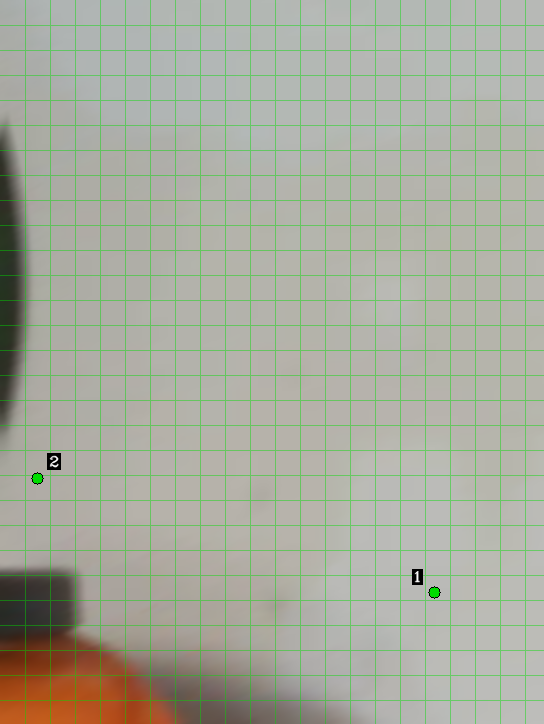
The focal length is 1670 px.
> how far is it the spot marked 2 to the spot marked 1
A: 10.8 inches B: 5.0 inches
B
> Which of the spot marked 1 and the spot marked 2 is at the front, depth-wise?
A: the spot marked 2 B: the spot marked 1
A
